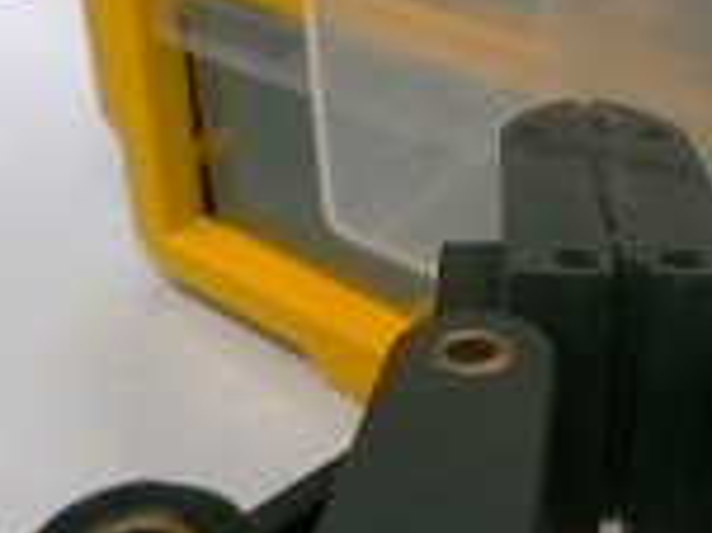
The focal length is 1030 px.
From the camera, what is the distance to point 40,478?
280 millimetres

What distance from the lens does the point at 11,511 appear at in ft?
0.89

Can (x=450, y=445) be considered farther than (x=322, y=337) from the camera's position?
No

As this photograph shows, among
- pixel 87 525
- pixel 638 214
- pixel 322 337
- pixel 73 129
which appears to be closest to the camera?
pixel 87 525

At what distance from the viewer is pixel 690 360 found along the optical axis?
8.2 centimetres

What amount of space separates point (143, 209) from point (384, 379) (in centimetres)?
26.0

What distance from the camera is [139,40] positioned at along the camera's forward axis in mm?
282

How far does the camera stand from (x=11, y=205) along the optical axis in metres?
0.38

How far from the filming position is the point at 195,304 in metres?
0.33

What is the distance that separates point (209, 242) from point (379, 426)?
0.830ft

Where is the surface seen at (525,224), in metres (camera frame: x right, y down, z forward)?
(0.015, -0.004, 0.090)

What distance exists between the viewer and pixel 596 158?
0.351 feet

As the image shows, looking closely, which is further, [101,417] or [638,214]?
[101,417]

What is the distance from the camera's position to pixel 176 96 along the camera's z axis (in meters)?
0.30

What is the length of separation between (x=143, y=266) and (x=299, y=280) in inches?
2.84

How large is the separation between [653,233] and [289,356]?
23.3 cm

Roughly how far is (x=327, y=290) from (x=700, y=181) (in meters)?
0.20

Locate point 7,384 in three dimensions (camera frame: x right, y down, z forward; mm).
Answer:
(-96, 32, 308)

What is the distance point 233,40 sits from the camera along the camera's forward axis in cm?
26.1

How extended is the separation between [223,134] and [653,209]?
224 millimetres

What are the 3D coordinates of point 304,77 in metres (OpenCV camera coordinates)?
(-0.012, -0.045, 0.246)

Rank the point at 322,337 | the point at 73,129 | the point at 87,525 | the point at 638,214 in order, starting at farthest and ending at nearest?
the point at 73,129 > the point at 322,337 > the point at 638,214 > the point at 87,525
